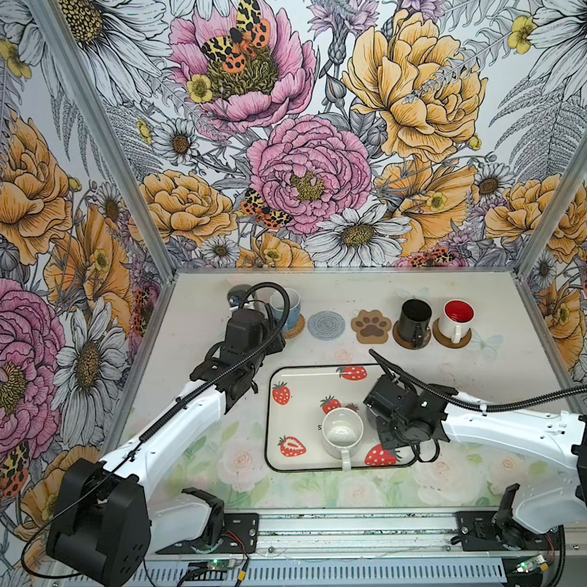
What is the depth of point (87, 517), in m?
0.43
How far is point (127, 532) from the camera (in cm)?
40.3
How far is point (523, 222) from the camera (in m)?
1.16
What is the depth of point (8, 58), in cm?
66.0
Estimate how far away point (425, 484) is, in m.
0.81
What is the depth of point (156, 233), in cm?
115.4
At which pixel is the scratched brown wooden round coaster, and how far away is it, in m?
(396, 328), 1.075 m
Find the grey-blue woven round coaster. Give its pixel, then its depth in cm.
(324, 325), 109.4 cm
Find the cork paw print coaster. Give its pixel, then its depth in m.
(371, 327), 1.098 m
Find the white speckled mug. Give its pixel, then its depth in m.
(343, 428), 0.879 m
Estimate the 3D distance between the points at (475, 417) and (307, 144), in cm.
77.1
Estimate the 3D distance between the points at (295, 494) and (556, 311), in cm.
90.4
